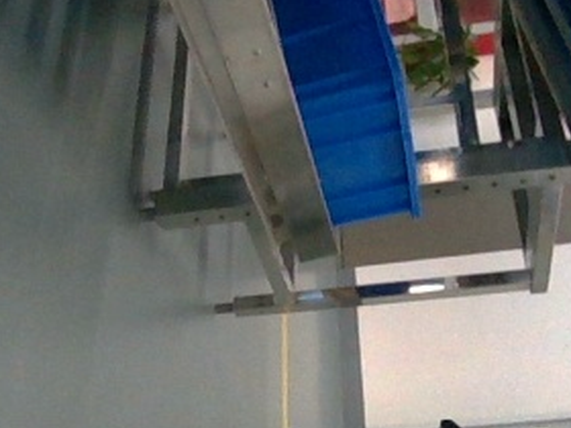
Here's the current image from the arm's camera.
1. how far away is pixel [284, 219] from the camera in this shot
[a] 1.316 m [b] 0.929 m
a
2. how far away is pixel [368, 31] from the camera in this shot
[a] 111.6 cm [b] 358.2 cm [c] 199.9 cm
a
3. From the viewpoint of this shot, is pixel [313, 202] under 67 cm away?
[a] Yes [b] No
b
